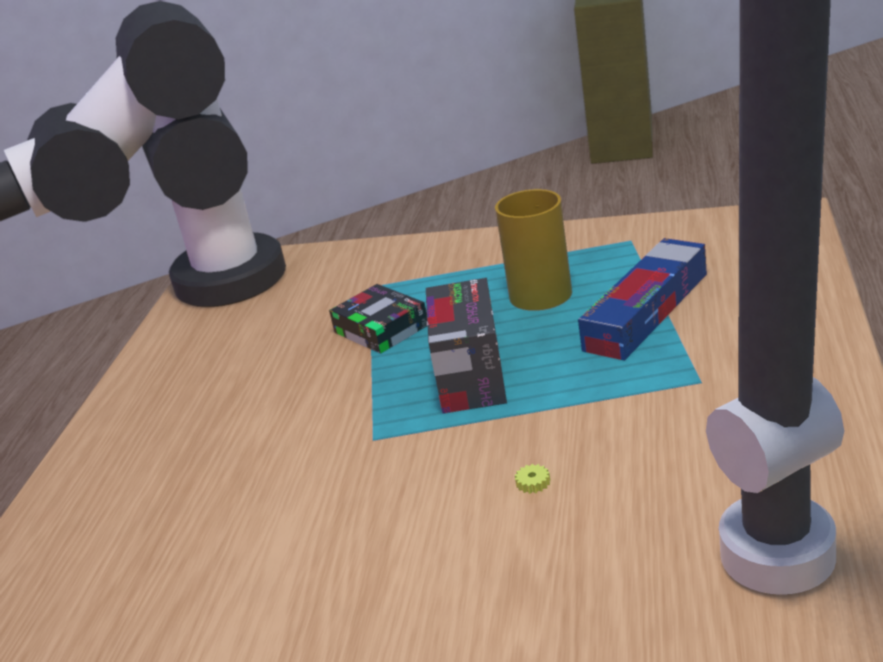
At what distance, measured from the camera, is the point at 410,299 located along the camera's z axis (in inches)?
49.78

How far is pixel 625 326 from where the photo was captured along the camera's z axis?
1.128 meters

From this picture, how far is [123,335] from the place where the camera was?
326.3cm

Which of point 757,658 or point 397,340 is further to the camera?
point 397,340

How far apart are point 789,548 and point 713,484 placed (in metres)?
0.136

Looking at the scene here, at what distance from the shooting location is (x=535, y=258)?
48.27 inches

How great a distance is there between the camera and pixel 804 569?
821 mm

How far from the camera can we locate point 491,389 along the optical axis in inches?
43.37

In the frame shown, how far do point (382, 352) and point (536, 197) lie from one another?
24.0 cm

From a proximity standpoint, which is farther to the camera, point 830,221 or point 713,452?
point 830,221

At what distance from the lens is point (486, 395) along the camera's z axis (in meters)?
1.105

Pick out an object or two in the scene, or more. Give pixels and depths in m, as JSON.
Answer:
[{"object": "mug", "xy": [534, 249], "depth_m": 1.221}, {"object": "box", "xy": [464, 346], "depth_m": 1.077}]

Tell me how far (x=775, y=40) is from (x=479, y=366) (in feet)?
1.691

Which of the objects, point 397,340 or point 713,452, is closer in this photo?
point 713,452

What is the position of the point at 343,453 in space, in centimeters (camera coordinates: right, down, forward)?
(-9.2, 11.6, 108.5)

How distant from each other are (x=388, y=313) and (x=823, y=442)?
564 millimetres

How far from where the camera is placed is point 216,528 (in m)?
1.017

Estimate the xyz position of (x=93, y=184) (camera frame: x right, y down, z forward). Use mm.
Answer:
(-397, -168, 1313)
